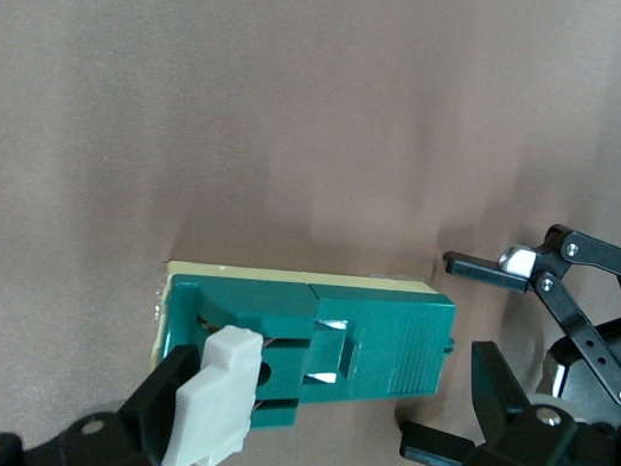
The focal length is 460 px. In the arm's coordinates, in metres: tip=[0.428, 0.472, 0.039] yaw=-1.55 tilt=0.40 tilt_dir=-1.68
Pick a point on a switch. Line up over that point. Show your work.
Switch: pixel (328, 342)
Going straight down, the gripper lands at: (328, 337)
Offset right in the image ≈ 0.000 m
Offset up in the image ≈ -0.002 m
Image right, in the arm's axes = (cos(yaw), sin(yaw)) = (cos(-1.55), sin(-1.55)) = (0.021, -1.000)
Image up, in the arm's axes = (-sin(yaw), cos(yaw)) = (1.000, 0.021)
Move = offset right × image right + offset up × image up = 0.000 × (0.021, -1.000) + (-0.002) × (1.000, 0.021) = (-0.002, 0.000) m
New position = tip + move = (0.428, 0.472) + (-0.002, 0.000) = (0.426, 0.472) m
Distance to move = √((-0.002)² + 0.000²) = 0.002 m
Lined up to begin with (within 0.02 m)? 0.002 < 0.02, so yes
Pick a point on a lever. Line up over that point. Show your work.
Lever: pixel (218, 395)
Going straight down, the gripper lands at: (328, 337)
Offset right in the image ≈ -0.042 m
Offset up in the image ≈ 0.007 m (measured in the arm's xy plane; from this camera angle, the point appears below the landing spot)
Image right, in the arm's axes = (cos(yaw), sin(yaw)) = (cos(-1.55), sin(-1.55)) = (0.021, -1.000)
Image up, in the arm's axes = (-sin(yaw), cos(yaw)) = (1.000, 0.021)
Move = offset right × image right + offset up × image up = -0.042 × (0.021, -1.000) + 0.007 × (1.000, 0.021) = (0.006, 0.042) m
New position = tip + move = (0.428, 0.472) + (0.006, 0.042) = (0.434, 0.514) m
Distance to move = √(0.006² + 0.042²) = 0.042 m
Lined up to begin with (within 0.02 m)? 0.042 ≥ 0.02, so no
